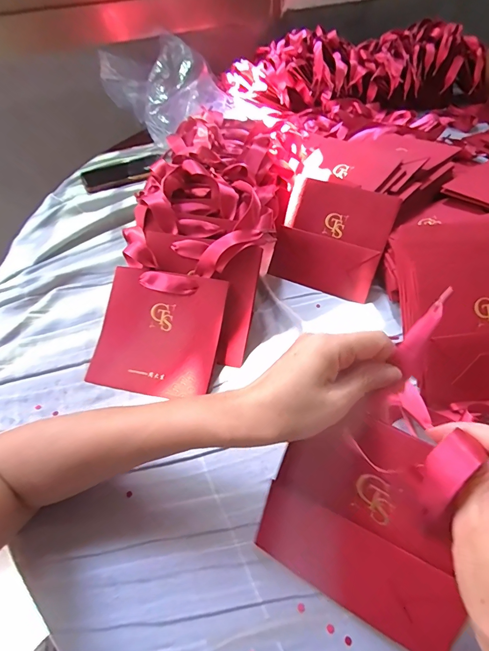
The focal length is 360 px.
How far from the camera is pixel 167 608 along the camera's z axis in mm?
270

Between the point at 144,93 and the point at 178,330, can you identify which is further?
the point at 144,93

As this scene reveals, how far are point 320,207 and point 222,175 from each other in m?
0.139

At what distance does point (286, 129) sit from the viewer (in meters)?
0.539

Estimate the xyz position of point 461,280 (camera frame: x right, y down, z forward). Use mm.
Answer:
(221, -46, 365)

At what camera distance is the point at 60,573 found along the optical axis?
0.286 metres

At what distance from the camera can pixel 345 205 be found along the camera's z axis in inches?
18.69

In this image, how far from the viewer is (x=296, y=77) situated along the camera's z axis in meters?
0.812

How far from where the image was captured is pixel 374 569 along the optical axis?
0.240m

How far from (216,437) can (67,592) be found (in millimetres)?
188

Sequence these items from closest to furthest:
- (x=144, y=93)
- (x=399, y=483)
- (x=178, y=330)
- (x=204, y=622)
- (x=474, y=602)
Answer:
(x=474, y=602)
(x=399, y=483)
(x=204, y=622)
(x=178, y=330)
(x=144, y=93)

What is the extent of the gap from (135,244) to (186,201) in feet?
0.284

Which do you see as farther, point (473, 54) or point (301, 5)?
point (301, 5)

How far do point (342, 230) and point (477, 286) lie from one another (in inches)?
6.95

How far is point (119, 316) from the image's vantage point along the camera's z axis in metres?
0.415

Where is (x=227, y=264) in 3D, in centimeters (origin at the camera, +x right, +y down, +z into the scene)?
(-1.8, -6.8, 39.8)

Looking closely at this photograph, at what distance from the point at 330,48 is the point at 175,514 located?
38.57 inches

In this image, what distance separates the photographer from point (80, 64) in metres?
0.799

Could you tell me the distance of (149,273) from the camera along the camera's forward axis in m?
0.409

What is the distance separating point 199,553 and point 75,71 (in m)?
0.964

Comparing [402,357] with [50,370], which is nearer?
[402,357]

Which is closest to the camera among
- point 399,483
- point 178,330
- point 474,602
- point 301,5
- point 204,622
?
point 474,602

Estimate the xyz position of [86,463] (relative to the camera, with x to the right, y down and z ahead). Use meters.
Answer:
(-0.114, 0.100, 0.260)
